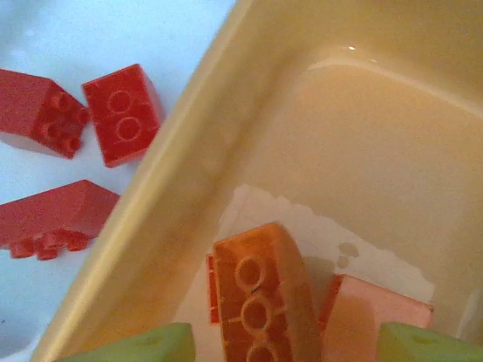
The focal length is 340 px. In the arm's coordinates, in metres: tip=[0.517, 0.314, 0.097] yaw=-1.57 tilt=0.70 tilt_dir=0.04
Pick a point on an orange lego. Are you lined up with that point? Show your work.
Orange lego: at (357, 305)
Where the gripper would land if lowered straight down: (290, 320)
Offset right in the image ≈ 0.027 m
Offset up in the image ≈ 0.008 m
Image right, in the arm's axes = (cos(yaw), sin(yaw)) = (cos(-1.57), sin(-1.57)) = (0.001, -1.000)
Image up, in the arm's axes = (-sin(yaw), cos(yaw)) = (1.000, 0.001)
Move = offset right × image right + offset up × image up = 0.027 × (0.001, -1.000) + 0.008 × (1.000, 0.001) = (0.008, -0.027) m
Target = tip + move = (0.517, 0.314) + (0.008, -0.027) = (0.525, 0.287) m
Distance to move = √(0.008² + (-0.027)²) = 0.028 m
Lined up (within 0.02 m)? 0.028 ≥ 0.02, so no
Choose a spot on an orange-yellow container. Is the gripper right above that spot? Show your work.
Orange-yellow container: at (396, 122)
Where the gripper would land if lowered straight down: (290, 320)
Offset right in the image ≈ 0.058 m
Offset up in the image ≈ 0.102 m
Image right, in the arm's axes = (cos(yaw), sin(yaw)) = (cos(-1.57), sin(-1.57)) = (0.001, -1.000)
Image up, in the arm's axes = (-sin(yaw), cos(yaw)) = (1.000, 0.001)
Move = offset right × image right + offset up × image up = 0.058 × (0.001, -1.000) + 0.102 × (1.000, 0.001) = (0.102, -0.058) m
Target = tip + move = (0.517, 0.314) + (0.102, -0.058) = (0.619, 0.256) m
Distance to move = √(0.102² + (-0.058)²) = 0.117 m
Lined up (within 0.02 m)? 0.117 ≥ 0.02, so no
